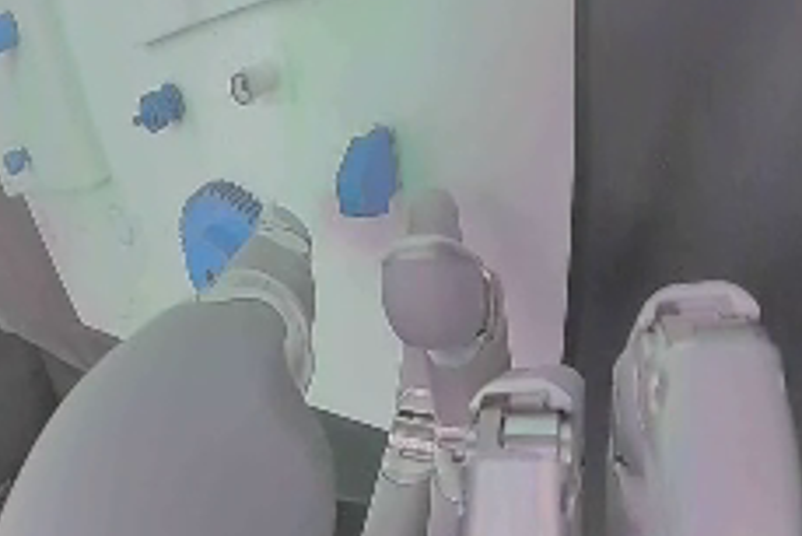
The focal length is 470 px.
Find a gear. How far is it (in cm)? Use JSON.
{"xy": [218, 229], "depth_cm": 19.5}
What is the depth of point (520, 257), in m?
0.147
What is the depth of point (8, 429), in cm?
118.0
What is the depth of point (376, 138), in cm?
14.2
